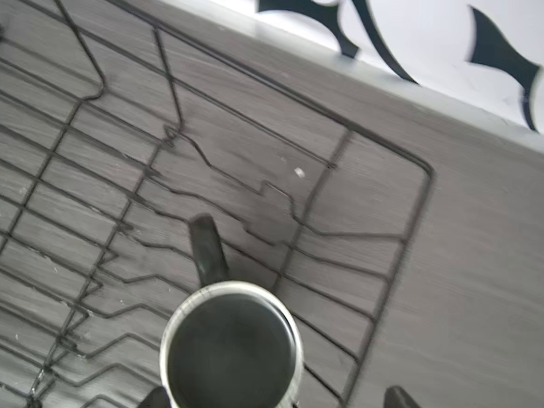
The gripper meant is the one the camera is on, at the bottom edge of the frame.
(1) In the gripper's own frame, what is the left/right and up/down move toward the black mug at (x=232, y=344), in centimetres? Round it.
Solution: Shift 3 cm to the left and 5 cm down.
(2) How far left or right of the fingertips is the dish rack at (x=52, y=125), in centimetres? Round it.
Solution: Just about 22 cm to the left.
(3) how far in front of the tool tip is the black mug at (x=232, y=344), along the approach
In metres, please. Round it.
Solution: 0.07 m in the pointing direction.
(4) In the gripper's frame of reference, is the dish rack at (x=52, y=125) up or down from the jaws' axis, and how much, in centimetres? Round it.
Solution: Move the gripper 3 cm up.
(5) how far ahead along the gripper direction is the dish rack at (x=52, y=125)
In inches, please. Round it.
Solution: 9 in.
